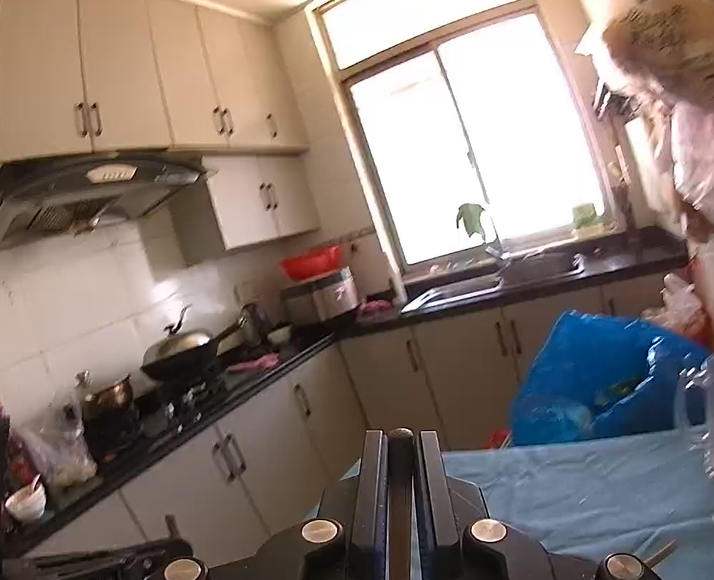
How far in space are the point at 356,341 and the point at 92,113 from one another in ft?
4.553

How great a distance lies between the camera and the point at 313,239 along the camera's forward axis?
248.5cm

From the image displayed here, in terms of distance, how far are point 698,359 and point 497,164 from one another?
158.6cm

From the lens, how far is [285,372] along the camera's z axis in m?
1.588

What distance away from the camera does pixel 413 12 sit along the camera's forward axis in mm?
2036

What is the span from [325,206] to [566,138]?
130.7 centimetres

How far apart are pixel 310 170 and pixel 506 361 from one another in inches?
58.59

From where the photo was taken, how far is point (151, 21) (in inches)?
59.38

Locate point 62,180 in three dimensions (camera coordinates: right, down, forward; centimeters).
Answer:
(-85.5, -33.5, 104.4)

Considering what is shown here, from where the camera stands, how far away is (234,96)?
74.98 inches

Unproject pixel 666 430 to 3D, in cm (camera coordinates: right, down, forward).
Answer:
(49.5, 21.7, 55.6)

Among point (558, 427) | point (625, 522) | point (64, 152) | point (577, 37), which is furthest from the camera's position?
point (577, 37)

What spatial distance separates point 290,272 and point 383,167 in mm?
753

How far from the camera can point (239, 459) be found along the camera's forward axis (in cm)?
129.2

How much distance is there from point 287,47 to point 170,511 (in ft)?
7.832

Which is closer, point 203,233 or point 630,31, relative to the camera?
point 630,31

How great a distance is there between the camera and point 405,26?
207.5 cm

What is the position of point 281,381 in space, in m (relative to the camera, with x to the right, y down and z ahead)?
(-0.275, 0.327, 1.553)

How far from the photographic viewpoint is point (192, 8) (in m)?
1.735

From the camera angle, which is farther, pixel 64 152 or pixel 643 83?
pixel 64 152

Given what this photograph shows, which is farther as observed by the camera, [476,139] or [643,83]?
[476,139]

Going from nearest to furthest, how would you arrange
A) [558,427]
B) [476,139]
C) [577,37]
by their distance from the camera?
[558,427] < [577,37] < [476,139]

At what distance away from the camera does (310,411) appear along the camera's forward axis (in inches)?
64.77
